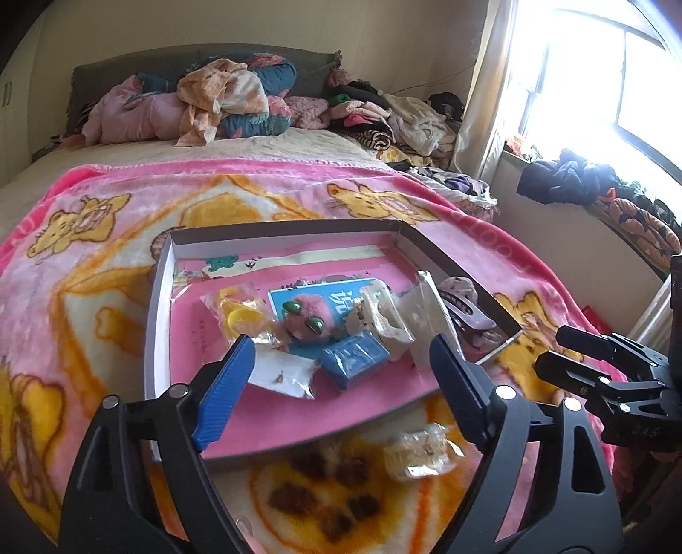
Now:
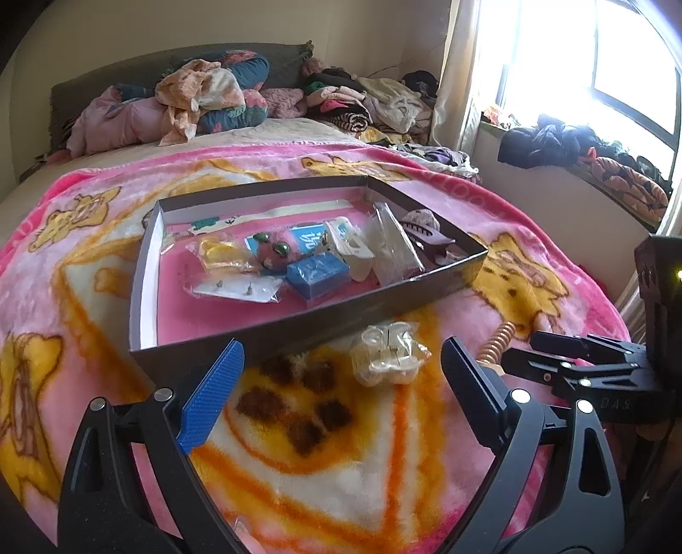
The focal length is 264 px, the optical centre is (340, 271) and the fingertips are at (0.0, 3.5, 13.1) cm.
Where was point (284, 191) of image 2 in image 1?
[312, 232]
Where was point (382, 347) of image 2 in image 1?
[419, 451]
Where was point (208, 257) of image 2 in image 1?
[228, 323]
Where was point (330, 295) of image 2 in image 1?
[365, 381]
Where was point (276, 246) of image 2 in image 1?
[309, 321]
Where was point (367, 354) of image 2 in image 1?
[402, 457]
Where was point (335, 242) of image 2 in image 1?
[374, 319]
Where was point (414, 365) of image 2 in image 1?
[448, 469]
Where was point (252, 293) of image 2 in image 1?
[282, 382]
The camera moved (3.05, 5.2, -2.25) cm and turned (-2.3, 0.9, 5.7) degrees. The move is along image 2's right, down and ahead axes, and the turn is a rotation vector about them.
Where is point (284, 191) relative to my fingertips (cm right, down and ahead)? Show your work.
Same point in image 1: (312, 232)
Lens distortion: too large to triangulate
Depth by eye ≈ 33.4 cm
Right of the camera ≈ -7.4 cm
Down from the camera ≈ -10.7 cm
From the fingertips = (right, down, depth) - fingertips = (-7.4, -10.7, 33.4) - (0.0, 3.5, 13.1) = (-7.4, -14.2, 20.3) cm
Between the fingers? no
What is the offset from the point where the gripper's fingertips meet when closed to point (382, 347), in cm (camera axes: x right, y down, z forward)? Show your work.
Same point in image 1: (419, 451)
Lens distortion: too large to triangulate
Depth by eye ≈ 15.2 cm
Right of the camera = (x - centre x) × depth / focal length = (382 - 340) × 15.2 / 264 = 2.4 cm
Down from the camera = (y - centre y) × depth / focal length = (347 - 271) × 15.2 / 264 = 4.4 cm
From the fingertips = (right, down, depth) - fingertips = (2.4, 4.4, 15.2) - (0.0, 3.5, 13.1) = (2.4, 0.9, 2.1) cm
Between the fingers? no
